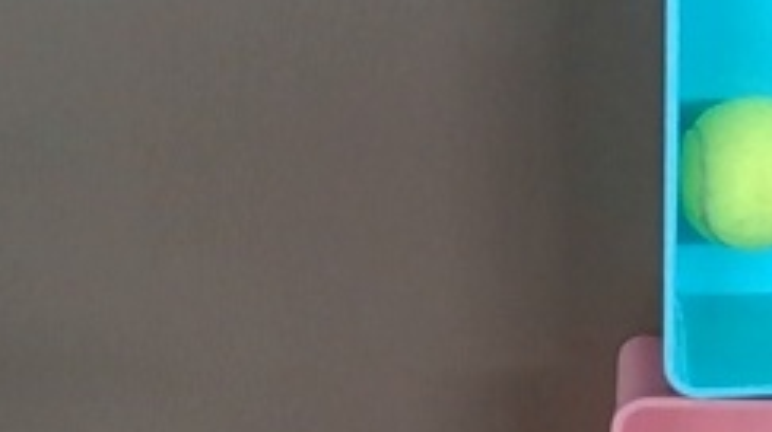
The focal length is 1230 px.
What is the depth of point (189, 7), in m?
0.542
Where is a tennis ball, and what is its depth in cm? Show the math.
Position in the image: (757, 166)
Endpoints: (754, 96), (754, 249)
Size in pixels = 249 - 96 = 153 px
Actual size: about 6.4 cm
Distance from the camera = focal length * actual size / size in pixels = 1230 * 6.4 / 153 = 51.5 cm
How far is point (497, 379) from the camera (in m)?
0.596
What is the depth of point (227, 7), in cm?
54.1
